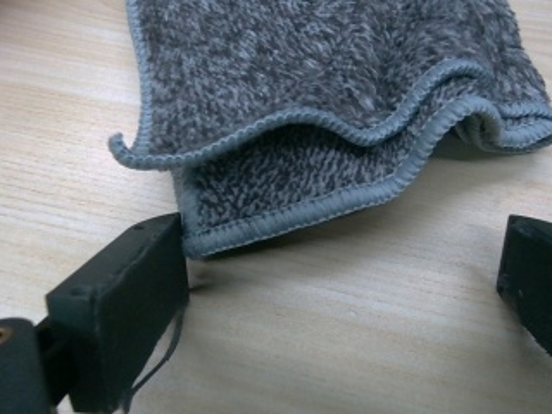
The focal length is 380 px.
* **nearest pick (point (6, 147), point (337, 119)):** point (337, 119)
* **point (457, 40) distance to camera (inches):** 3.4
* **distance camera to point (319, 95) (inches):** 3.3
